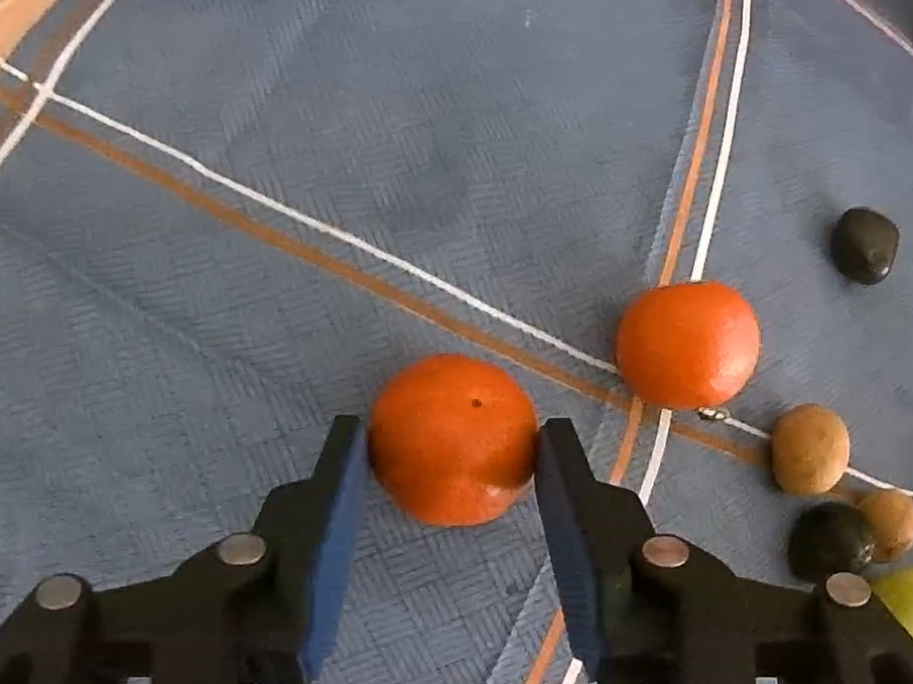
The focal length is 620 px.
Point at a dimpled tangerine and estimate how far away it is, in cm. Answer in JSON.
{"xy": [455, 438], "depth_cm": 11.6}
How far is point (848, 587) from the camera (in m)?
0.063
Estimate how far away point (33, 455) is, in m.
0.120
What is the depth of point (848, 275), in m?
0.180
